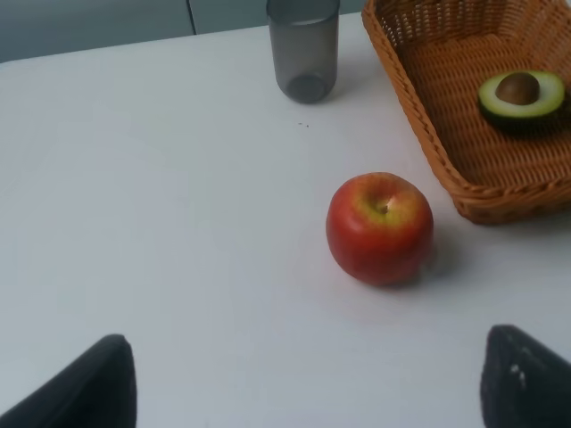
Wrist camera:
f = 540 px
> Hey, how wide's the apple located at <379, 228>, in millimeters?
80 mm
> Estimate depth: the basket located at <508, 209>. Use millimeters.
421 mm
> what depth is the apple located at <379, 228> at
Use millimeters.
390 mm
